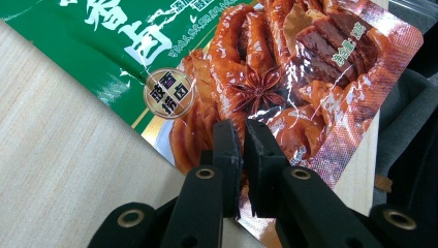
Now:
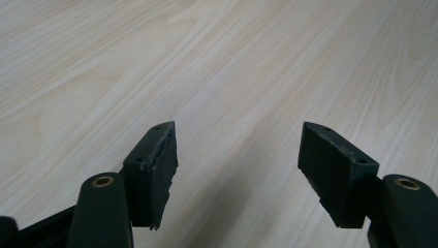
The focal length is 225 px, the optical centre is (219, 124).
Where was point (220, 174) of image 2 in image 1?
out of view
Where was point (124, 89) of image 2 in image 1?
out of view
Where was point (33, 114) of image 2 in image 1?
out of view
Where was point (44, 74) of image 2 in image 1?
out of view
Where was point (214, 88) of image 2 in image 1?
out of view
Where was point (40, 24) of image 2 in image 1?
out of view
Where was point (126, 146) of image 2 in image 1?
out of view
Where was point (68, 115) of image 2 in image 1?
out of view
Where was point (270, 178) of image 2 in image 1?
out of view
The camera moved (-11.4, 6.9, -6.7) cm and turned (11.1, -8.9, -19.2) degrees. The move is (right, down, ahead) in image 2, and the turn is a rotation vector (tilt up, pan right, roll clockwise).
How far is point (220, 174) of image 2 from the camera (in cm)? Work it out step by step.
Match in image 1: out of view, so can't triangulate
Depth by eye ≈ 13.9 cm
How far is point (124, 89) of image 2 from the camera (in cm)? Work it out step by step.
Match in image 1: out of view, so can't triangulate
Depth by eye ≈ 15.6 cm
